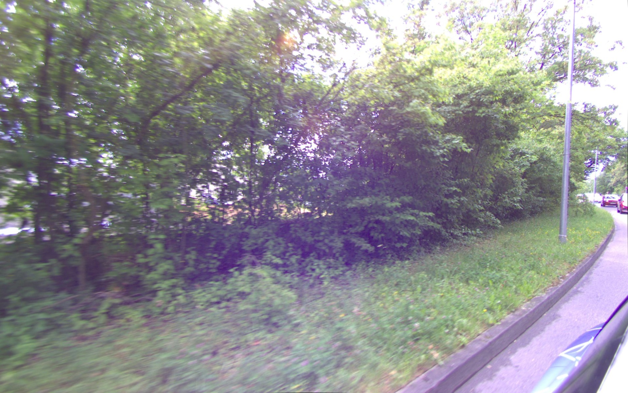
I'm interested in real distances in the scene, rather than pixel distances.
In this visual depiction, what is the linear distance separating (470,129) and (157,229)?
6801 mm

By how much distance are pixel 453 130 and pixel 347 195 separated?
2.48 metres

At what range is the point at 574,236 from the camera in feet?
28.8

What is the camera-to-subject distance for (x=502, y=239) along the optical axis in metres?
8.42

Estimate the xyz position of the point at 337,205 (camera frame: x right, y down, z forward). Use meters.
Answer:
(0.46, 0.20, 5.46)

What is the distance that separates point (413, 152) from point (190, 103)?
413 centimetres

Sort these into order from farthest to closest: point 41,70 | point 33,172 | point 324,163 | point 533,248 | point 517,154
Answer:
1. point 517,154
2. point 533,248
3. point 324,163
4. point 33,172
5. point 41,70

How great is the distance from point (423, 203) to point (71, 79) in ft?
20.0

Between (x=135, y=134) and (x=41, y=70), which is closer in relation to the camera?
(x=41, y=70)

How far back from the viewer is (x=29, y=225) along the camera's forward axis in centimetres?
360

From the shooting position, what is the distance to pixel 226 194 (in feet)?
17.8

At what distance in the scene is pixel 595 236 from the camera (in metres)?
9.02

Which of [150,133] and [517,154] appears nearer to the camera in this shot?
[150,133]

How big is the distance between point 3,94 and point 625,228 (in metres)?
19.9

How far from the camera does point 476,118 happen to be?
279 inches

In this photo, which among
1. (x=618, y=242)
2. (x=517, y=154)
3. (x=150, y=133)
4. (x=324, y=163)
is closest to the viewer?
(x=150, y=133)

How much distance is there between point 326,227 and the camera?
5.61m

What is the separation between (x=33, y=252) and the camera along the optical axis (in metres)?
3.23

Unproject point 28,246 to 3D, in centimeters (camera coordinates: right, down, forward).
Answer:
(-336, 61, 387)

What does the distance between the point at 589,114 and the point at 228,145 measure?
63.6 ft

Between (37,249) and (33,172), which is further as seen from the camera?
(37,249)

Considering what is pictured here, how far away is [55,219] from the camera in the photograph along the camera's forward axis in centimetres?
384

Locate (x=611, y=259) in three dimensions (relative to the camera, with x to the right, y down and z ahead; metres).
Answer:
(6.89, 1.46, 7.42)
